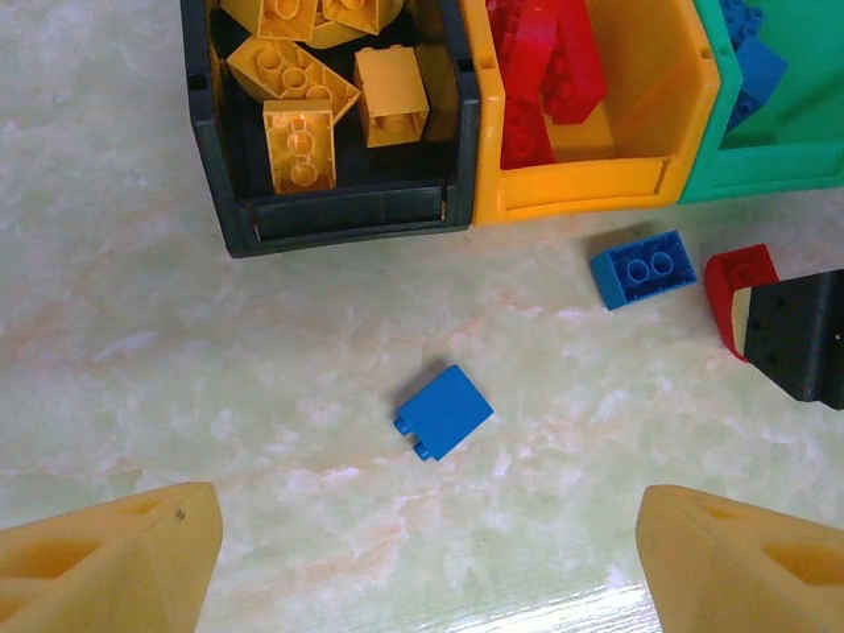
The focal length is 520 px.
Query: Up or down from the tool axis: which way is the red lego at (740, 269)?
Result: down
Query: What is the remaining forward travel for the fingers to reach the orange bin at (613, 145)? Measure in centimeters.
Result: 26.5
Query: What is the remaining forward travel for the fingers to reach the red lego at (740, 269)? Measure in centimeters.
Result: 20.7
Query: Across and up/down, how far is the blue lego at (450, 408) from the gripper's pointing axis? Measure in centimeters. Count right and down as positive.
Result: [1.0, 9.4]
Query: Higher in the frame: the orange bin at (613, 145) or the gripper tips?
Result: the orange bin at (613, 145)
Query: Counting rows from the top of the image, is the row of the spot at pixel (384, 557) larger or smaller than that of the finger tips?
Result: larger
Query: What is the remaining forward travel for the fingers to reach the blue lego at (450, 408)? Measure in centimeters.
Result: 13.5
